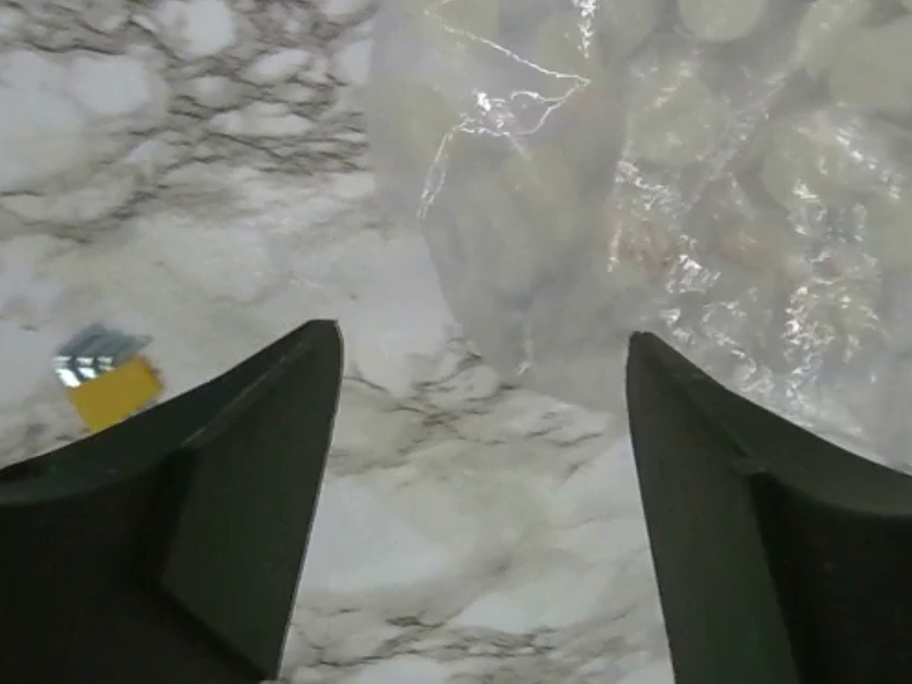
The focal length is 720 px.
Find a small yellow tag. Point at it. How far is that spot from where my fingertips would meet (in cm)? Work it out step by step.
Where the fingertips would meet: at (477, 349), depth ≈ 14.9 cm
Small yellow tag: at (105, 385), depth ≈ 28.8 cm
Ahead = object depth − fingertip depth = 28.8 − 14.9 = 13.9 cm
Right of the fingertips ≈ -15.6 cm
Down from the fingertips ≈ 3.2 cm
Straight-line distance = √(ahead² + right² + down²) = √(13.9² + (-15.6)² + 3.2²) = 21.1 cm
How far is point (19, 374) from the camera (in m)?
0.30
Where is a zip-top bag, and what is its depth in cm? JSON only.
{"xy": [725, 85], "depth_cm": 27.2}
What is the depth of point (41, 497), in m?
0.06
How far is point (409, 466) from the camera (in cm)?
29.7
